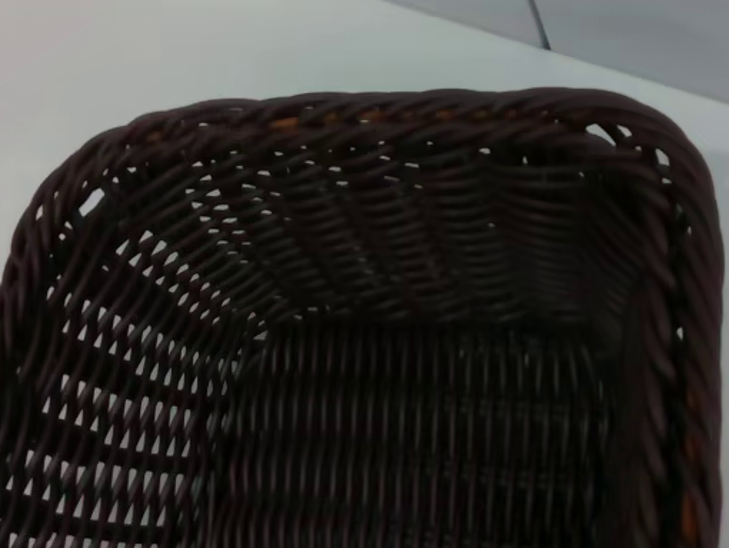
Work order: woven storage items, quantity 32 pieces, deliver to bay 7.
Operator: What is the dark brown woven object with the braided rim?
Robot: It is a wicker-style basket.
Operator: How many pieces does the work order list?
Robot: The work order lists 32 pieces.
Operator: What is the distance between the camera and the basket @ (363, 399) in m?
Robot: 0.290 meters.
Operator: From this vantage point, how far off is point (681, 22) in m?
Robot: 0.264 meters.
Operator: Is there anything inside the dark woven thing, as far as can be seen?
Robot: No, the part in view looks empty.
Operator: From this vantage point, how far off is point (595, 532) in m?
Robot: 0.250 meters.
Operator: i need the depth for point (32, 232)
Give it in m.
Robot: 0.252 meters.
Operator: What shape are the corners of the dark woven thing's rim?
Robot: Rounded
